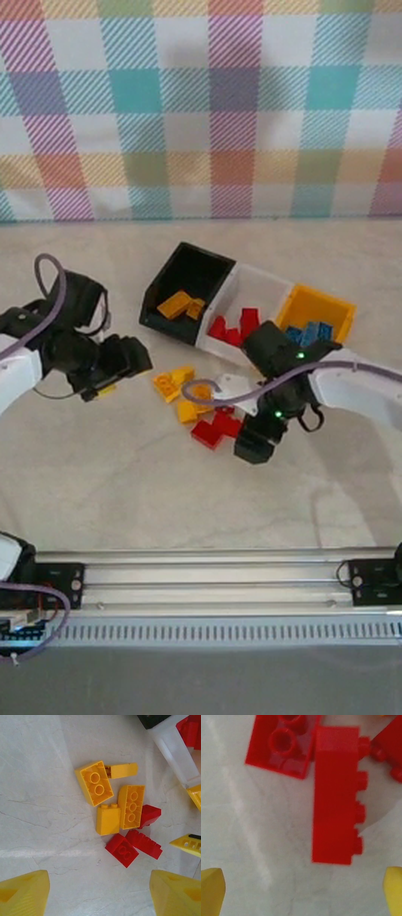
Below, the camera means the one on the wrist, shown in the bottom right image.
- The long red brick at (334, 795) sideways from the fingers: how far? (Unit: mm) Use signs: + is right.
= 14
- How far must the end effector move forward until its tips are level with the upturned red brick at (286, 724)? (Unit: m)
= 0.040
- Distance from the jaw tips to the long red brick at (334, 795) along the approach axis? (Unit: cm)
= 1.7
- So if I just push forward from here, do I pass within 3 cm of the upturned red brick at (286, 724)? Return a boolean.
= false
